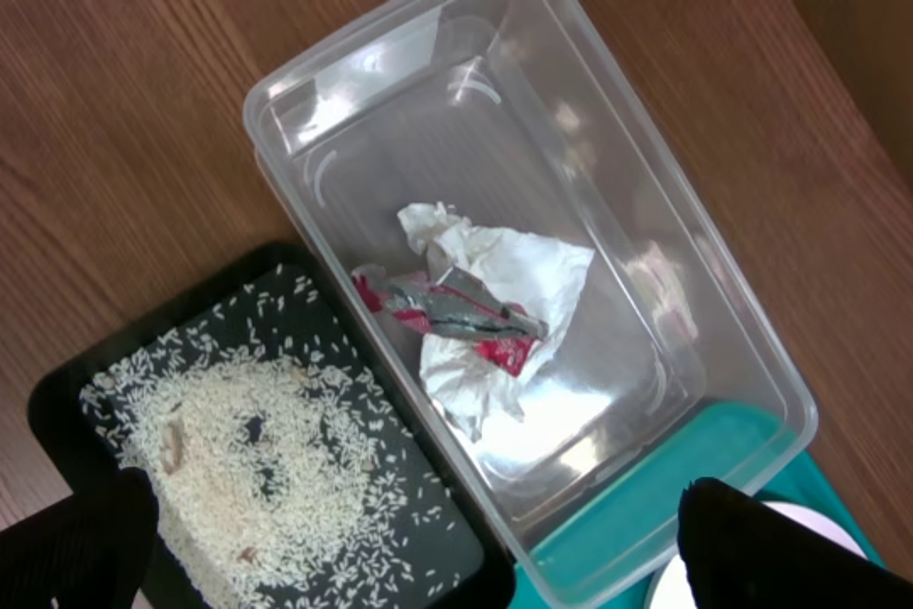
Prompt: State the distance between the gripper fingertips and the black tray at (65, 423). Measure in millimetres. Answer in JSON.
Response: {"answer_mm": 332}

